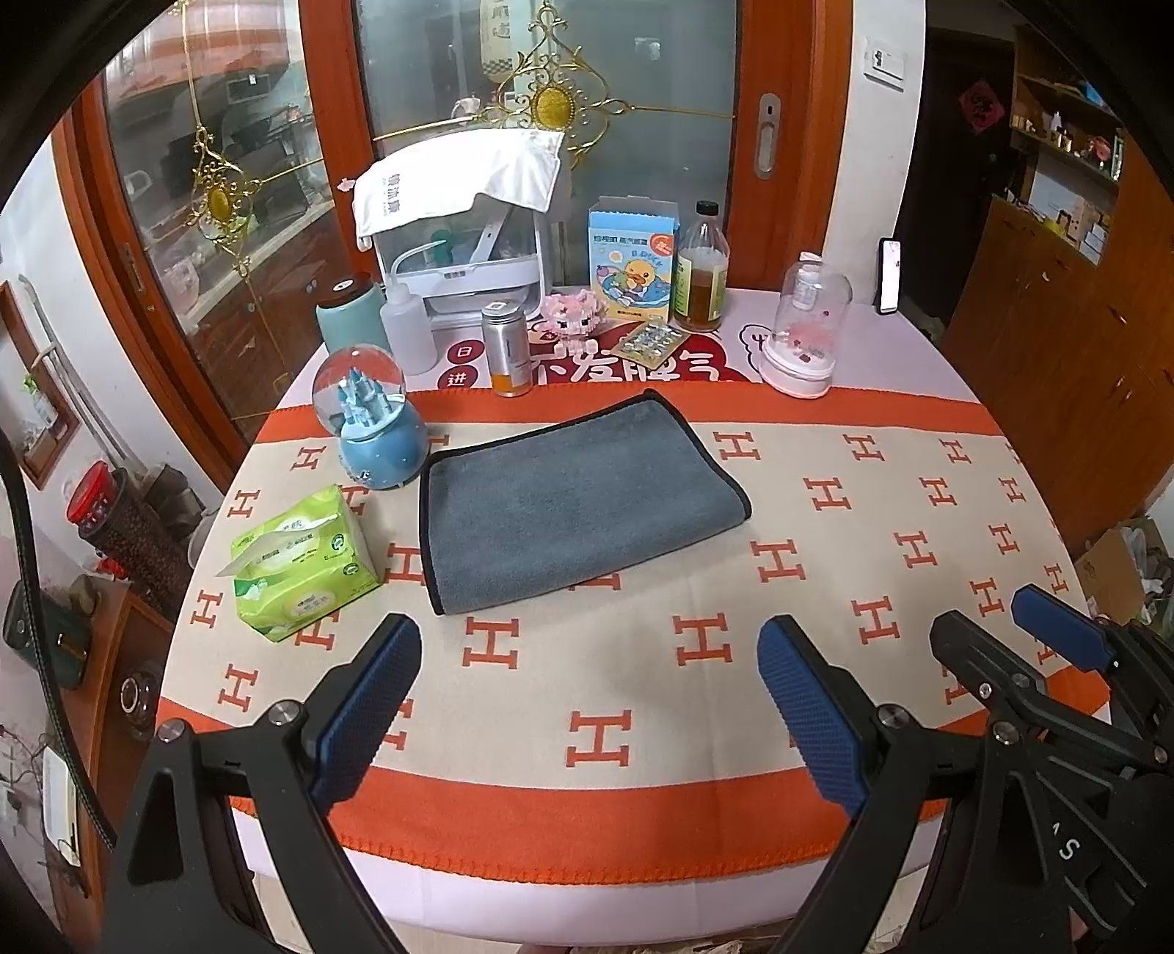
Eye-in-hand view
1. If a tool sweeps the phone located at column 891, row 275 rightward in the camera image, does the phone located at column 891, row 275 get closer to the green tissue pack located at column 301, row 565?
no
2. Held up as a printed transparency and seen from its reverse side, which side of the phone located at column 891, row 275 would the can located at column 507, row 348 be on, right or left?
right
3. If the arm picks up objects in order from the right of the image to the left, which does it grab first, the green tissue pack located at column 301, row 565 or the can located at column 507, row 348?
the can
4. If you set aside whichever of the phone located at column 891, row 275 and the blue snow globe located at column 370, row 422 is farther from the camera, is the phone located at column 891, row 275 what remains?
no
